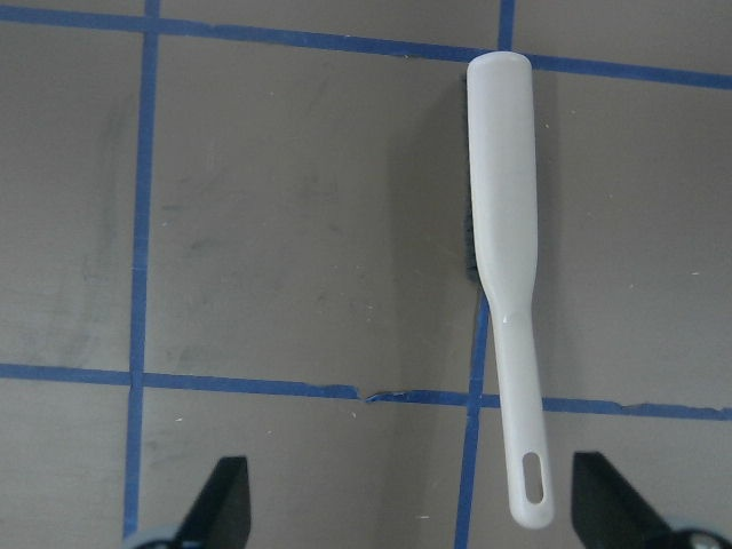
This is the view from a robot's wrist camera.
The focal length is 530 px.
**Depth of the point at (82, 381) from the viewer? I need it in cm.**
37

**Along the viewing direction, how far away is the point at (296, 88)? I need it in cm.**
36

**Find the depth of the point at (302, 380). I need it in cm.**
37

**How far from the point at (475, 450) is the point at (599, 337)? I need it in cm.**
12

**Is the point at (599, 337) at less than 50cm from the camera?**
Yes

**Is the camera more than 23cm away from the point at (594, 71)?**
Yes

